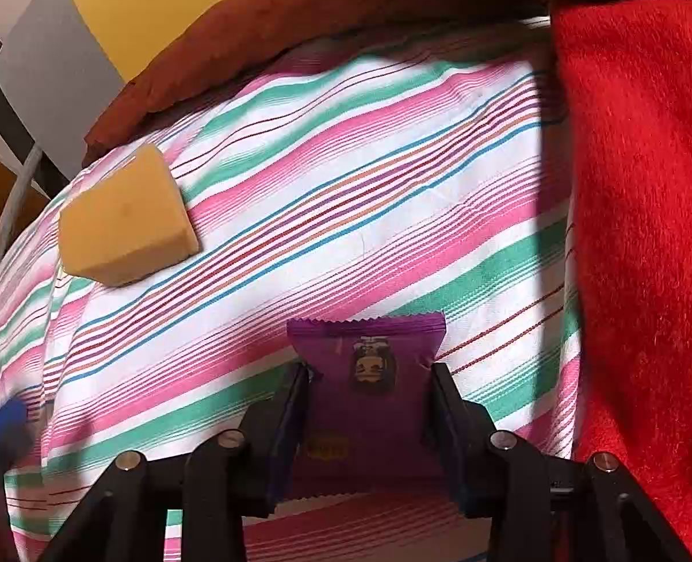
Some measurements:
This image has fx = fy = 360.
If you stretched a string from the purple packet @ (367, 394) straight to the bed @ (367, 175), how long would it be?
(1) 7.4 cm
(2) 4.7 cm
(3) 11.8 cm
3
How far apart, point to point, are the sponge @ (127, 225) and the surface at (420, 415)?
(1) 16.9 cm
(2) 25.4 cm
1
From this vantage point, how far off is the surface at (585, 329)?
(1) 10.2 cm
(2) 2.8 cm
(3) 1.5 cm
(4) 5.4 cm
1
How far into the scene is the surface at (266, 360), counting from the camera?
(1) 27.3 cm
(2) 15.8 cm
2
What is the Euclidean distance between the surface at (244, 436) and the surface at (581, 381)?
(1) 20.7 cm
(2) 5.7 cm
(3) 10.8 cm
3
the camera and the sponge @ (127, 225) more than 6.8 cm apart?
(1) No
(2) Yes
2
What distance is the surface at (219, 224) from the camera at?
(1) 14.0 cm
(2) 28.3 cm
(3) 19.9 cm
3
